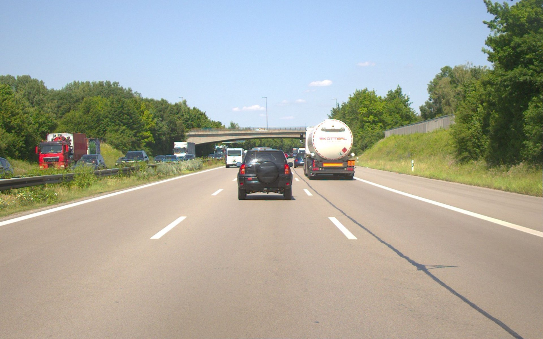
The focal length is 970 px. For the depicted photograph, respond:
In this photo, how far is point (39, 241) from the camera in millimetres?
16480

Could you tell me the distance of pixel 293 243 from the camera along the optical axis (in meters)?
16.3

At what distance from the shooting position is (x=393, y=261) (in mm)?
13810

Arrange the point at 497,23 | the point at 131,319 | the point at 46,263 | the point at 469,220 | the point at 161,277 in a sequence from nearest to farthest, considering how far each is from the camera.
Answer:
the point at 131,319
the point at 161,277
the point at 46,263
the point at 469,220
the point at 497,23

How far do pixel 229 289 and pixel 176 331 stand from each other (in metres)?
2.59

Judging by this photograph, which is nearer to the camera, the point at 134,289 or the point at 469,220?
the point at 134,289

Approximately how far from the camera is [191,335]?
8.13 metres

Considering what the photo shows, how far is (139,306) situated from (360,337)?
2573 mm

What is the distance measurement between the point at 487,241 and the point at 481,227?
3179 mm

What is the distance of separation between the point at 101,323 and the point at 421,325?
9.34 feet

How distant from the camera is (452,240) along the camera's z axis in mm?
16899

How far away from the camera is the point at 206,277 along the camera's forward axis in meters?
11.9

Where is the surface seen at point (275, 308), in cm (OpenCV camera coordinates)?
(6, 138, 946)

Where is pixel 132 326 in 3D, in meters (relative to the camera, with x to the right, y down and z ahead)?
(-1.21, 1.41, 8.52)

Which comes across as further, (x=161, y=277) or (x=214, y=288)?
(x=161, y=277)

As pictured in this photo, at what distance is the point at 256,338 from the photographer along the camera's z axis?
312 inches

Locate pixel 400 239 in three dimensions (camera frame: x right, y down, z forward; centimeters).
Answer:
(233, 130, 1718)

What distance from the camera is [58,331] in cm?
817

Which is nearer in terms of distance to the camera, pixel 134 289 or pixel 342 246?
pixel 134 289

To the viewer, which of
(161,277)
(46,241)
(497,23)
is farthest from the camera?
(497,23)

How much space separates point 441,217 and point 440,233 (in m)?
4.79

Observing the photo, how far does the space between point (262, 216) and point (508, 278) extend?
11.7 meters

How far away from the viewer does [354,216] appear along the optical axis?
23218mm
